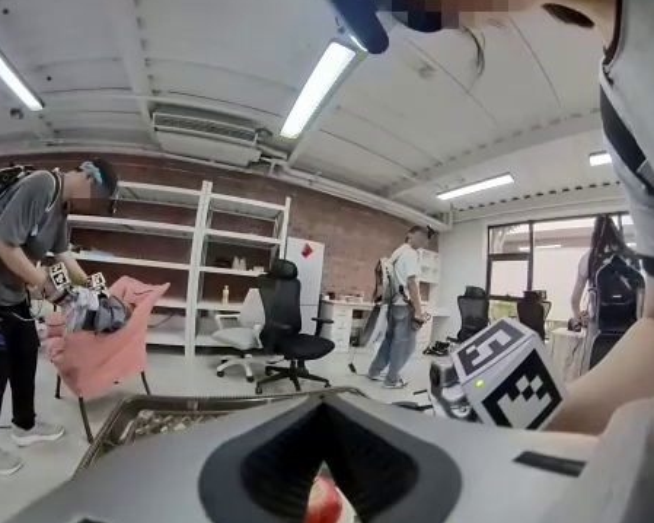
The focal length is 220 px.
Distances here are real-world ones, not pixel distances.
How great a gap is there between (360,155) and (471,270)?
9.510 ft

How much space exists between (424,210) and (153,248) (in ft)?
15.750

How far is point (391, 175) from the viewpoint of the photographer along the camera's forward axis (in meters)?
3.370

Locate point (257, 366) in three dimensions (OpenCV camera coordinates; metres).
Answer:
(-0.688, 1.034, 1.923)

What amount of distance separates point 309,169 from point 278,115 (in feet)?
4.062

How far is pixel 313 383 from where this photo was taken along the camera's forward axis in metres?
1.741

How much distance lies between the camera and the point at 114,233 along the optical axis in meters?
2.025

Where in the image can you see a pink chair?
[102,345]

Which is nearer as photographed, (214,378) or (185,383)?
(185,383)

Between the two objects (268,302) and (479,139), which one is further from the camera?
(479,139)

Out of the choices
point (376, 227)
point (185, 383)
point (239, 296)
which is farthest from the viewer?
point (376, 227)

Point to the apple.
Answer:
(324, 506)

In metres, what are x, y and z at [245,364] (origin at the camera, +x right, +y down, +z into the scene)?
(-0.728, 0.921, 1.723)

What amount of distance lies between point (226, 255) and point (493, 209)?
177.20 inches

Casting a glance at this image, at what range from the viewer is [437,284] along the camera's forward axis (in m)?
4.283

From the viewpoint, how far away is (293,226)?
10.372 ft

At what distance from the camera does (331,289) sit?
3337 millimetres

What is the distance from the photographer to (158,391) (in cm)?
115.1

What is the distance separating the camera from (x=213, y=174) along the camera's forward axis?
2.679 m
